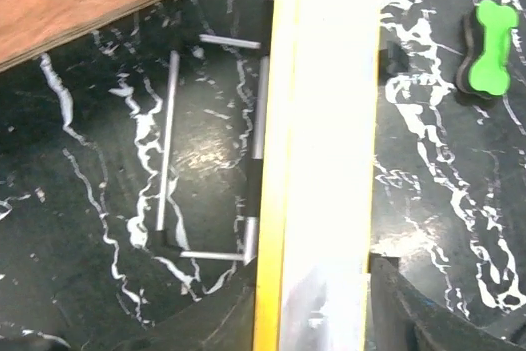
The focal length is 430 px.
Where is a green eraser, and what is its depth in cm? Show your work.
Position in the image: (483, 79)
Edges: (480, 95), (493, 1)
Span in the image = √((493 - 480)² + (95 - 1)²) = 95 px
Actual span ≈ 7.7 cm
Depth = focal length × actual span / span in the image = 430 × 7.7 / 95 = 34.9 cm
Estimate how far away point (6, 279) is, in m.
0.269
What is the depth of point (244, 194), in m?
0.309
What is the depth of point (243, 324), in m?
0.104
